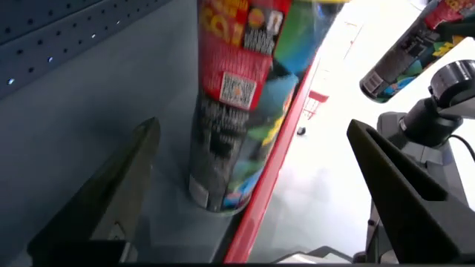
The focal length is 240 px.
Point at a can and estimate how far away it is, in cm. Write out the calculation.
Pixel: (423, 45)
Edge pixels: (404, 33), (435, 61)
Apparent size = √((435 - 404)² + (61 - 33)²) = 42 px
Real size ≈ 6.5 cm
Depth = focal length × real size / apparent size = 240 × 6.5 / 42 = 37.1 cm
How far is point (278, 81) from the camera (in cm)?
12.5
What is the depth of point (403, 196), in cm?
8.5
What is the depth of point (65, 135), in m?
0.26
